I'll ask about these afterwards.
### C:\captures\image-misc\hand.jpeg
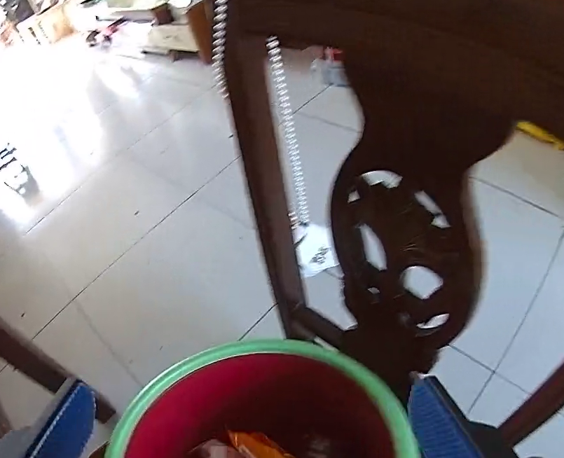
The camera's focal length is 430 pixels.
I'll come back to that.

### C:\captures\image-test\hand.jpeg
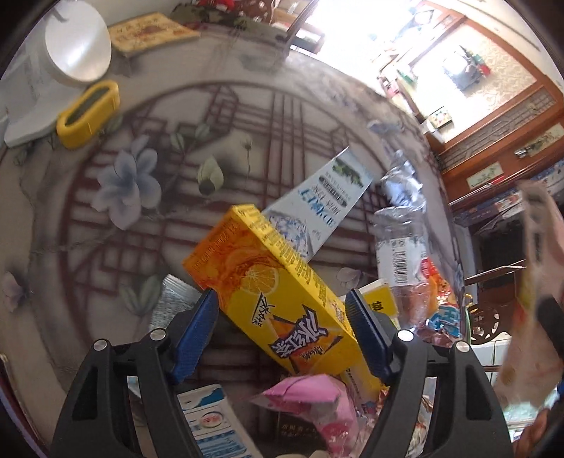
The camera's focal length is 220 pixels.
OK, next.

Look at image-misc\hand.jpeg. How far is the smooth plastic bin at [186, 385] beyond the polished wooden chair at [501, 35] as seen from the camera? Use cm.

about 17.0 cm

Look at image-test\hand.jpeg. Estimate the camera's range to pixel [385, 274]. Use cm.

about 20.7 cm

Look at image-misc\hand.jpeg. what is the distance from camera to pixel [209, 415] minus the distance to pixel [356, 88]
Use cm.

about 8.8 cm

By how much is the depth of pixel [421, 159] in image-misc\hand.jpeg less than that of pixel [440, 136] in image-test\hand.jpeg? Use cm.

166.8 cm

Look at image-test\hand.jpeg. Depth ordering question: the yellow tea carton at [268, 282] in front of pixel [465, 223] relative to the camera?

yes

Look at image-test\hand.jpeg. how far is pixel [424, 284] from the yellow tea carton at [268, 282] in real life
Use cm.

about 18.4 cm

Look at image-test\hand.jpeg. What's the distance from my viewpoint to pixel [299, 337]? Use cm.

about 12.6 cm

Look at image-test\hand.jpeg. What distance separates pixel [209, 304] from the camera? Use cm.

about 9.7 cm

